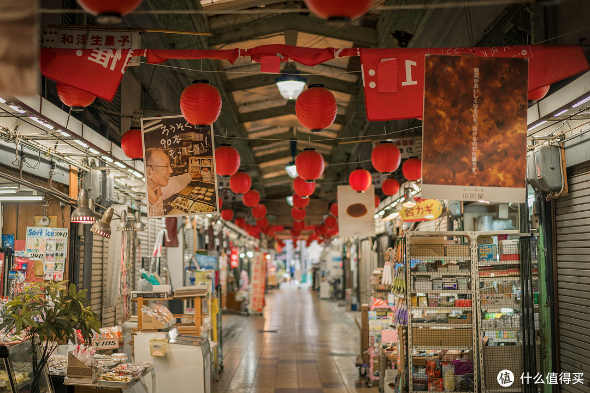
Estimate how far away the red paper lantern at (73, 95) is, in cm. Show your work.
Opposite edges: (56, 85), (95, 99)
True size ≈ 40.2 cm
Size in pixels = √((95 − 56)² + (99 − 85)²) = 41 px
Focal length ≈ 500 px
Distance = focal length × true size / size in pixels = 500 × 40.2 / 41 = 490.2 cm
